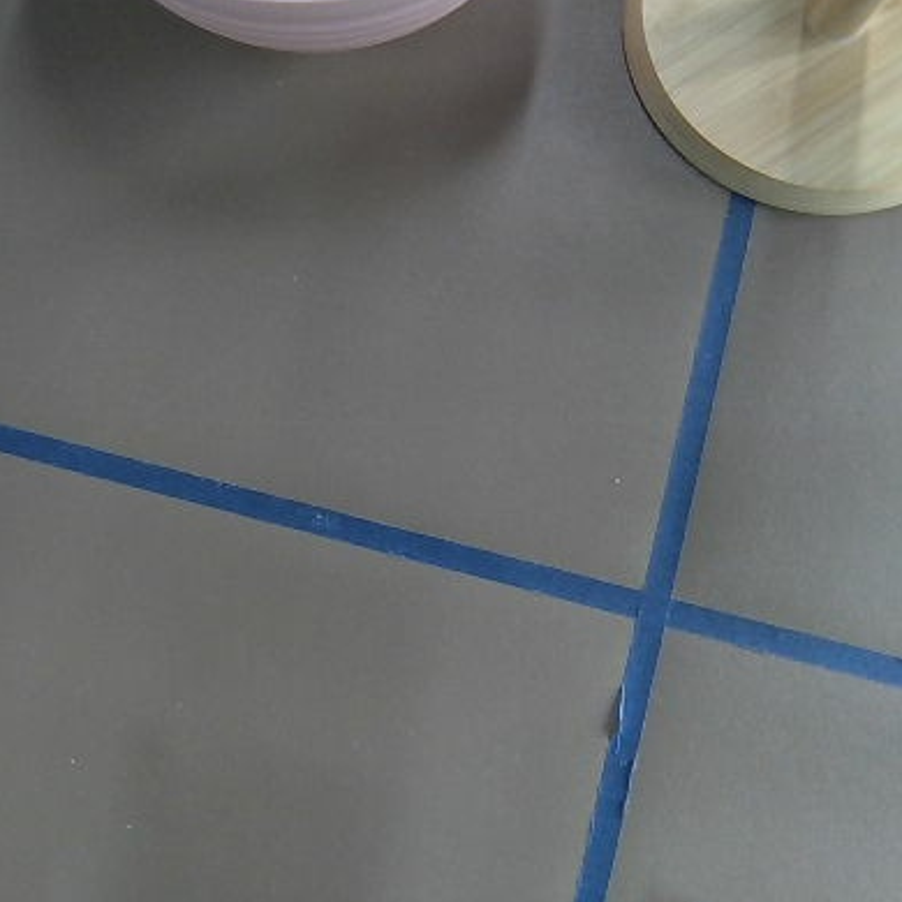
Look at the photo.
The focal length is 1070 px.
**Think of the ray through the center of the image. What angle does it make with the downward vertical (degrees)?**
9

